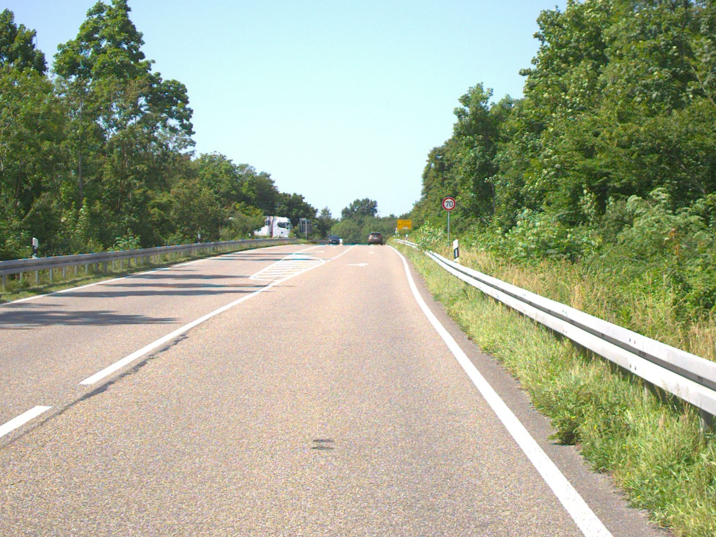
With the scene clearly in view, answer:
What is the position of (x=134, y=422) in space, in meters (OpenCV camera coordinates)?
(-1.77, 1.21, 12.46)

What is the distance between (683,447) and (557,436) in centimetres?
277

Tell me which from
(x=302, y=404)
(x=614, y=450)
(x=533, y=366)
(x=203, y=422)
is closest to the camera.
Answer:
(x=614, y=450)

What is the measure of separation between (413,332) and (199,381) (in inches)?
303

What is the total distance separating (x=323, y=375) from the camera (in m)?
16.4

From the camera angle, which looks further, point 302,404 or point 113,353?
point 113,353

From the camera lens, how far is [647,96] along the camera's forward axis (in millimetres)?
49868

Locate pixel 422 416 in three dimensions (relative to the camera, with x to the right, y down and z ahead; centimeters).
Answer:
(54, 123, 1312)

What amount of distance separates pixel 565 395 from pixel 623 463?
3092 millimetres

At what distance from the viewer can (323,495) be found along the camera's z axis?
915 centimetres

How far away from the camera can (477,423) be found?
1256 centimetres

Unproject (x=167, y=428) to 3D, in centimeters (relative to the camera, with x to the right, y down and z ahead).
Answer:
(-146, 122, 1212)

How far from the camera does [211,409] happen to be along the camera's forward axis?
13.3m

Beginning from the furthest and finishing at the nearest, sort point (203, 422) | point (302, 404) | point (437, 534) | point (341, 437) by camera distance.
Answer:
point (302, 404) > point (203, 422) > point (341, 437) > point (437, 534)

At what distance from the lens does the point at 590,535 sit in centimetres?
799

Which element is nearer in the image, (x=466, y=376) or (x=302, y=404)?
(x=302, y=404)

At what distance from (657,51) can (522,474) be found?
145 ft

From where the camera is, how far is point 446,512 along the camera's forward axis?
857 cm

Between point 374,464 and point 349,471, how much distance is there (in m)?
0.37

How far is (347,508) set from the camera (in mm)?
8700

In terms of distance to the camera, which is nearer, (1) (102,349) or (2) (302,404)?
(2) (302,404)

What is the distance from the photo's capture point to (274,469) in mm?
10026

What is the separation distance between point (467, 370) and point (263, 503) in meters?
8.46
